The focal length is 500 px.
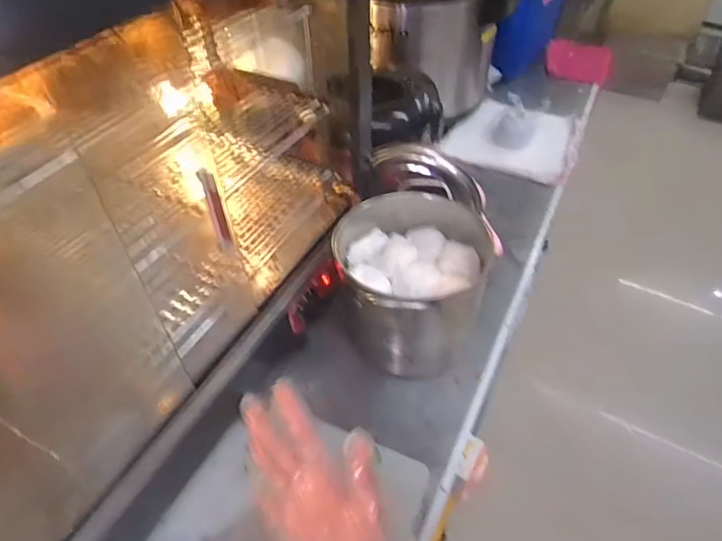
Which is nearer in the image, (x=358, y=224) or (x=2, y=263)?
(x=2, y=263)

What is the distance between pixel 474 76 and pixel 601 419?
91.2 cm

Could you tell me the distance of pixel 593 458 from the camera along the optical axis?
4.116 ft

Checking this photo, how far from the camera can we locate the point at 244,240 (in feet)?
2.513

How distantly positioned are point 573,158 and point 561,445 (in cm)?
75.7

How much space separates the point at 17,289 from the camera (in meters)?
0.548

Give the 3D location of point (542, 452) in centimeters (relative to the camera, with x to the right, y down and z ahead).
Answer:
(48.6, 48.7, 133.0)

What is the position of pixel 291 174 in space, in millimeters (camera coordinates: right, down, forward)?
(-118, -163, 845)

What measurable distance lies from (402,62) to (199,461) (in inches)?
35.69

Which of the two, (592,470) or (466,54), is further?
(592,470)

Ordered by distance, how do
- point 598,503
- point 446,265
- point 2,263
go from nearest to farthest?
point 2,263 → point 446,265 → point 598,503

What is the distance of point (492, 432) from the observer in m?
1.396

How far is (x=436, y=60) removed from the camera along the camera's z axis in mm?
1118

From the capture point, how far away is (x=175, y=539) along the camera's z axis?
59.4 centimetres

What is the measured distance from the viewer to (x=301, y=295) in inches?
29.38

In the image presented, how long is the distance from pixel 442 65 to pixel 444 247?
0.575m

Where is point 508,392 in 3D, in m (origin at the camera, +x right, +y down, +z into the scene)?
(0.399, 0.330, 1.348)

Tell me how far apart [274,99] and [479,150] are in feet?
2.010

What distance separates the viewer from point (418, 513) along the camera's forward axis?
25.29 inches

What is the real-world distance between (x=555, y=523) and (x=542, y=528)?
0.041m

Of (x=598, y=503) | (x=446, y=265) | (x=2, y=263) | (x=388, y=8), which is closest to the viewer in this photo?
(x=2, y=263)

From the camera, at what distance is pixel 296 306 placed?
74.1 centimetres
